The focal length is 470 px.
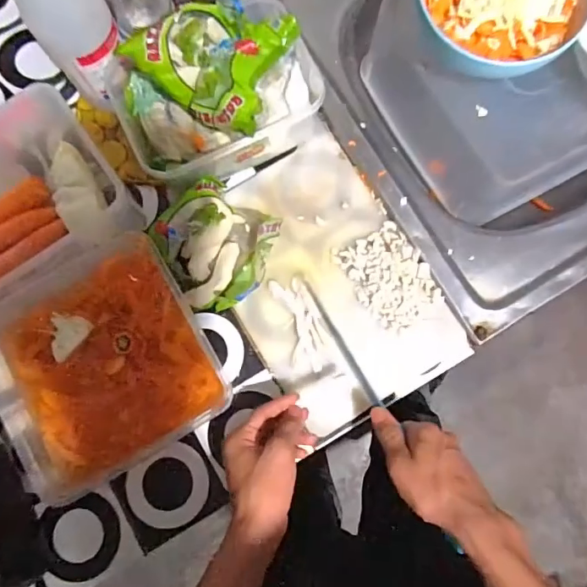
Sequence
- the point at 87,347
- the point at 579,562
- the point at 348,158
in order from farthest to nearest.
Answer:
the point at 579,562 > the point at 348,158 > the point at 87,347

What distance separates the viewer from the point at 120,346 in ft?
1.59

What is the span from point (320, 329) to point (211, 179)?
19.5 cm

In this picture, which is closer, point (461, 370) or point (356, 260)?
point (356, 260)

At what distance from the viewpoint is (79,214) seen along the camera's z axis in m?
0.50

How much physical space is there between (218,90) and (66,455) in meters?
0.38

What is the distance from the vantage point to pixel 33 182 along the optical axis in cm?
53.3

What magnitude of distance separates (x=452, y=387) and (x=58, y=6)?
1.15m

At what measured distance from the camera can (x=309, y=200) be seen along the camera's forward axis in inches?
20.93

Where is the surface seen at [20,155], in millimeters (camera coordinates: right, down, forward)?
(-305, -155, 540)

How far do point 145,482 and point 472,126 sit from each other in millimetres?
509

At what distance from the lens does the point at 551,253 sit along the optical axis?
0.51 metres

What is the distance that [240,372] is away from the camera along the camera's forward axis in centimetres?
51.9

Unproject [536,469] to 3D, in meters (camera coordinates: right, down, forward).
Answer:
(0.657, 0.474, 1.263)

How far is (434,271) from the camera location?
508 mm

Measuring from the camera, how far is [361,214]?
525mm

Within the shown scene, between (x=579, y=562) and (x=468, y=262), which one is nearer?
(x=468, y=262)

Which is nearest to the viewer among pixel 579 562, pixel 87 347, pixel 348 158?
pixel 87 347

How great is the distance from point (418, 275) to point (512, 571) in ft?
0.92

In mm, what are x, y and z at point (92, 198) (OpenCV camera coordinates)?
(-210, -99, 502)

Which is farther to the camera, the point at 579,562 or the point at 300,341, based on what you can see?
the point at 579,562

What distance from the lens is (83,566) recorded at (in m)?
0.49

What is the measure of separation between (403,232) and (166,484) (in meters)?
0.37
